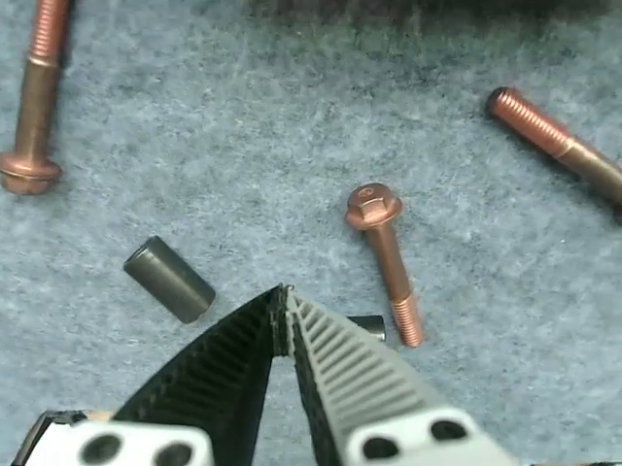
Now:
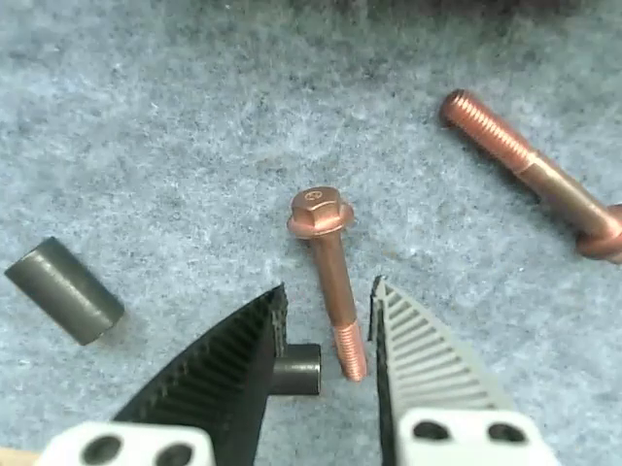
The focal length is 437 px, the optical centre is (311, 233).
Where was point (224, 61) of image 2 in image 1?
[296, 79]
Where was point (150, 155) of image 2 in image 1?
[235, 163]
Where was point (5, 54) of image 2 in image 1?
[115, 87]
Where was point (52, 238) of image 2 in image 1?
[156, 237]
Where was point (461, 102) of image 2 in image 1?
[504, 98]
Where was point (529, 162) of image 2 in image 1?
[567, 146]
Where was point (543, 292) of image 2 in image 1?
[584, 260]
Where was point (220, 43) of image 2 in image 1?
[292, 63]
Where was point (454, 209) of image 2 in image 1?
[499, 191]
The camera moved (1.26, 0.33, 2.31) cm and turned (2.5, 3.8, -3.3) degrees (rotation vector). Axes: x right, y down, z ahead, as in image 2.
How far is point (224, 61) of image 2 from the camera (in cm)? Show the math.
Match in image 1: (296, 79)
Lens distortion: small
With the camera's turn undone = (296, 79) rotated by (-2.5, -3.8, 3.3) degrees = (276, 98)
Parallax in x = 276 - 224 = 52 px
Pixels from centre = 276 - 311 = -35 px
Depth = (focal length * move right - pixels from centre * move ahead) / parallax = (437 * 1.26 - (-35) * 2.31) / 52 = (550.62 - (-80.85)) / 52 = 631.47 / 52 = 12.1 cm
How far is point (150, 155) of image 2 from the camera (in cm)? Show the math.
Match in image 1: (235, 163)
Lens distortion: small
With the camera's turn undone = (235, 163) rotated by (-2.5, -3.8, 3.3) degrees = (209, 177)
Parallax in x = 209 - 150 = 59 px
Pixels from centre = 209 - 311 = -102 px
Depth = (focal length * move right - pixels from centre * move ahead) / parallax = (437 * 1.26 - (-102) * 2.31) / 59 = (550.62 - (-235.62)) / 59 = 786.24 / 59 = 13.3 cm
